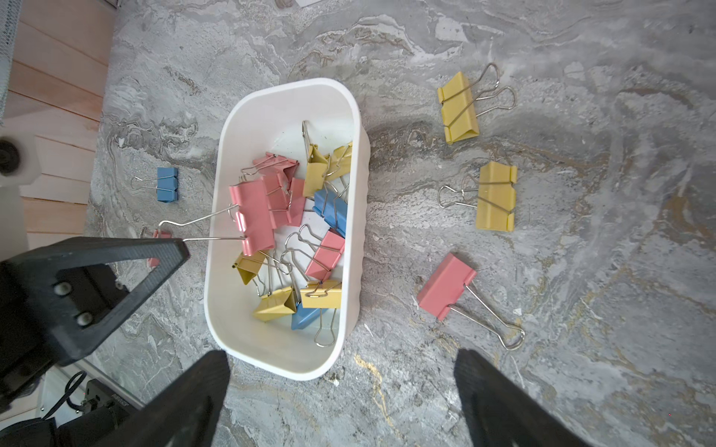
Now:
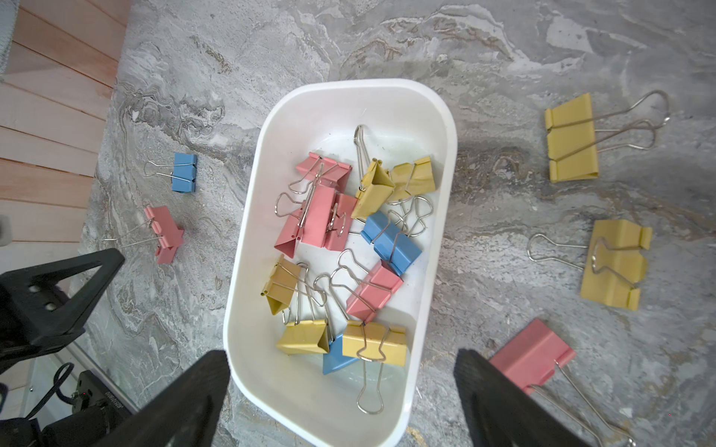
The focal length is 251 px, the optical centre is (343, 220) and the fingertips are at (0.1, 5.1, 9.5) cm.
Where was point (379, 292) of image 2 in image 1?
[330, 253]
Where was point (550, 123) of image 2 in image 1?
[441, 98]
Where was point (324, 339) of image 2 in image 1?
[291, 300]
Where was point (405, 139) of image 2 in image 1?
[338, 127]
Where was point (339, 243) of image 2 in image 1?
[297, 221]
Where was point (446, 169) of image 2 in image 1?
[354, 140]
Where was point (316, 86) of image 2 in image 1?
[258, 93]
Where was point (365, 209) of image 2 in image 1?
[310, 187]
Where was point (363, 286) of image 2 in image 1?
[316, 250]
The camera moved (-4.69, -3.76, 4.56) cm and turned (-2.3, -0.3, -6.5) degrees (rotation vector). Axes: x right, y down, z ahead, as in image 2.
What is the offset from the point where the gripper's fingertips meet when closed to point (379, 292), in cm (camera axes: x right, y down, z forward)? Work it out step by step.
Same point in image 1: (330, 253)
Lens distortion: small
With the camera's turn undone = (330, 253) rotated by (2.3, 0.3, 6.5) degrees = (328, 241)
Parallax in x = 328 - 379 = -51 px
Pixels from centre = 328 - 343 = -15 px
Depth = (focal length * move right - pixels from centre * move ahead) / parallax = (251 * (-4.69) - (-15) * 4.56) / (-51) = (-1177.19 - (-68.4)) / (-51) = -1108.79 / (-51) = 21.7 cm
Right of the camera ≈ 3.1 cm
Down from the camera ≈ 5.8 cm
From the fingertips = (right, down, depth) - fingertips = (3.1, 5.8, 21.7) - (0.1, 5.1, 9.5) = (3.0, 0.7, 12.2) cm
Between the fingers? no
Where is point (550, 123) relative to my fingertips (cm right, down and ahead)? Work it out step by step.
Same point in image 1: (441, 98)
Lens distortion: small
With the camera's turn undone = (441, 98) rotated by (2.3, 0.3, 6.5) degrees = (459, 97)
Parallax in x = 459 - 550 = -91 px
Pixels from centre = 459 - 343 = 116 px
Depth = (focal length * move right - pixels from centre * move ahead) / parallax = (251 * (-4.69) - 116 * 4.56) / (-91) = (-1177.19 - 528.96) / (-91) = -1706.15 / (-91) = 18.7 cm
Right of the camera ≈ 15.5 cm
Down from the camera ≈ -6.8 cm
From the fingertips = (right, down, depth) - fingertips = (15.5, -6.8, 18.7) - (0.1, 5.1, 9.5) = (15.4, -11.9, 9.2) cm
Between the fingers? no
